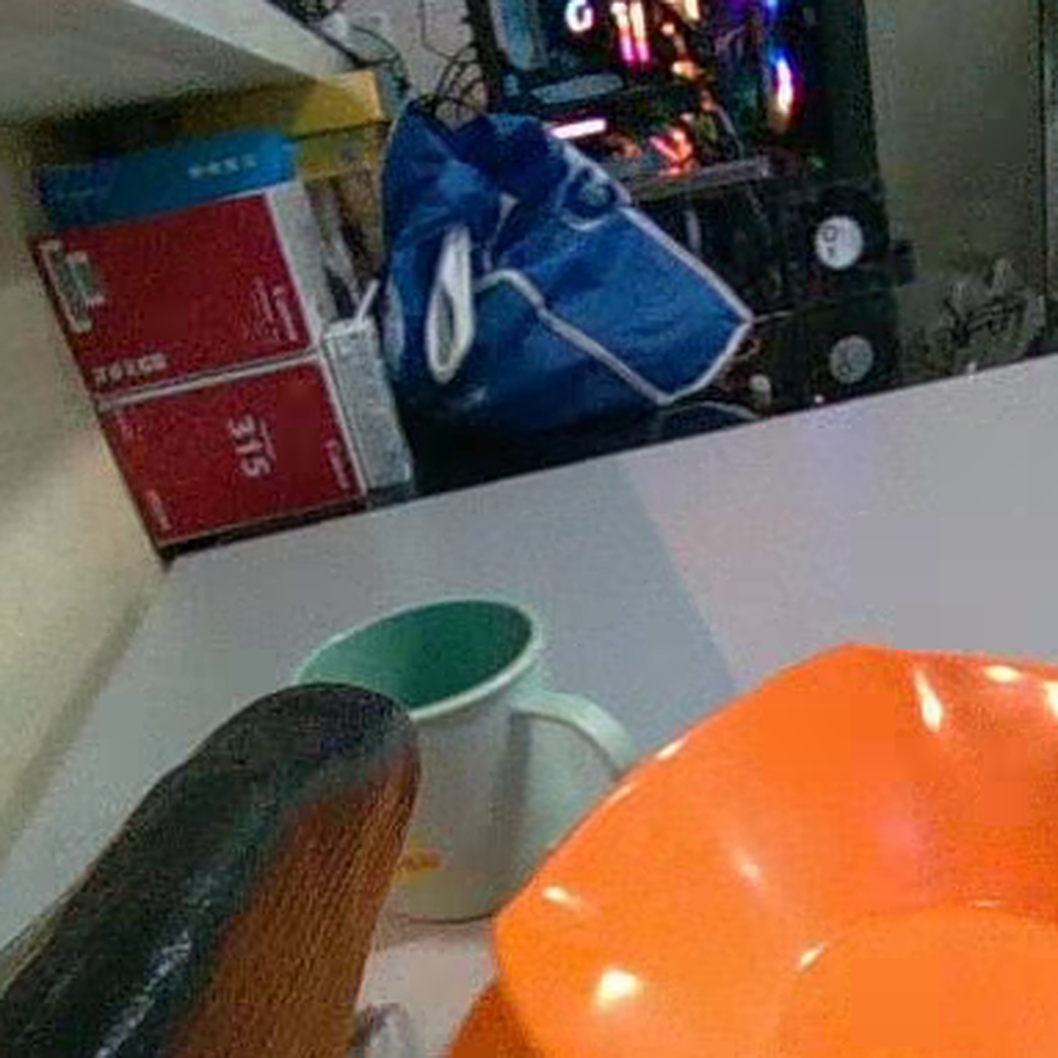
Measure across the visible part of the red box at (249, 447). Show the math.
Real size ≈ 14.7 cm
Edge pixels: (126, 479), (343, 424)
Size in the image = √((343 - 126)² + (479 - 424)²) = 224 px
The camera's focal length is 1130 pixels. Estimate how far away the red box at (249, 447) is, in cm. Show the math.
Distance = focal length × real size / size in the image = 1130 × 14.7 / 224 = 74.2 cm
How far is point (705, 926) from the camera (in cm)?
28.3
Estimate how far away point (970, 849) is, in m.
0.310
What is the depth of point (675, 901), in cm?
28.2
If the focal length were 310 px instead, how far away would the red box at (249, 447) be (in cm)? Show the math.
Distance = focal length × real size / size in the image = 310 × 14.7 / 224 = 20.3 cm
